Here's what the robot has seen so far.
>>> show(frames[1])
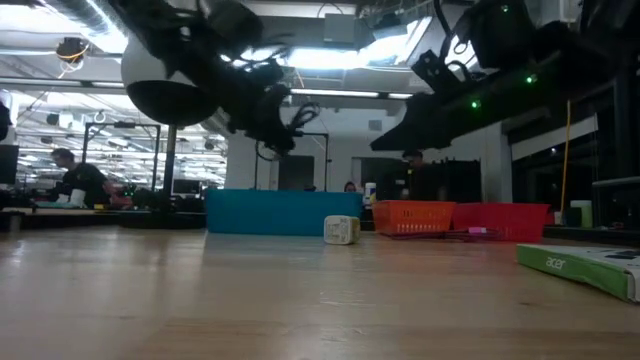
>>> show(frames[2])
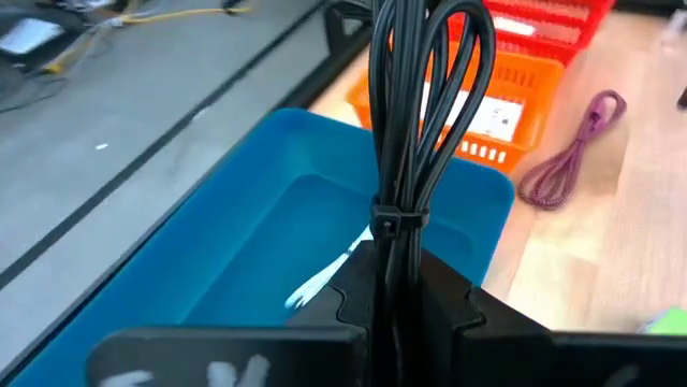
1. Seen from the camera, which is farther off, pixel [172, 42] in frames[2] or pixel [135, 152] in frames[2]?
pixel [172, 42] in frames[2]
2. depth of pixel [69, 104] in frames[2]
2.00 meters
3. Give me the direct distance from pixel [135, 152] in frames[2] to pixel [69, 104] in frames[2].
0.73 meters
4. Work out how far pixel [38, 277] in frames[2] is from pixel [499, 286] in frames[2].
1.72 meters
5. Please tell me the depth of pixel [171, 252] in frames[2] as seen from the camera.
0.23 meters
